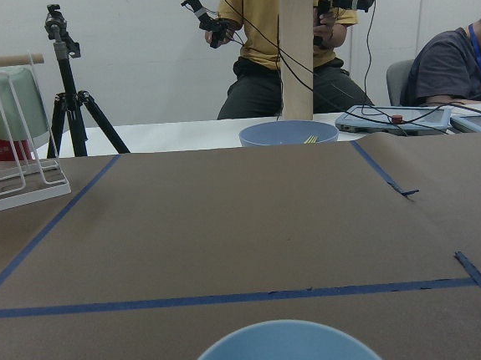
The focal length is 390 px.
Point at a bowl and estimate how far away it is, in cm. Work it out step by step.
Position in the image: (275, 132)
Endpoints: (239, 135), (337, 129)
Size in the image = sqrt((337 - 239)^2 + (135 - 129)^2) = 98 px
Actual size ≈ 19.7 cm
Distance from the camera = focal length * actual size / size in the image = 390 * 19.7 / 98 = 78.4 cm
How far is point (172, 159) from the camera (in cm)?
63.1
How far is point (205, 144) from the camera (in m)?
1.07
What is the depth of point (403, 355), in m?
0.24
